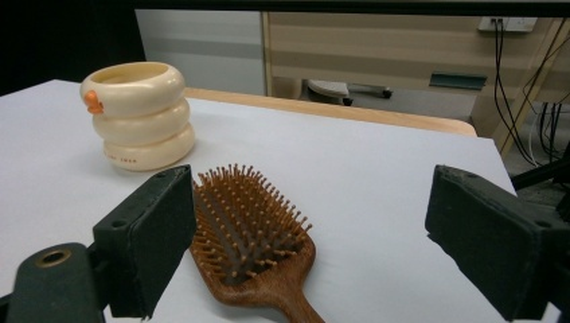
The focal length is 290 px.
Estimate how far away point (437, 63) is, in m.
1.26
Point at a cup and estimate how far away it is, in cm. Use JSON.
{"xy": [133, 97], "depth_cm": 28.0}
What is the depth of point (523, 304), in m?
0.07
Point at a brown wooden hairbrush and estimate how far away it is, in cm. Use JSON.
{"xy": [252, 248], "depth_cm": 19.6}
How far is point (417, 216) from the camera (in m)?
0.26
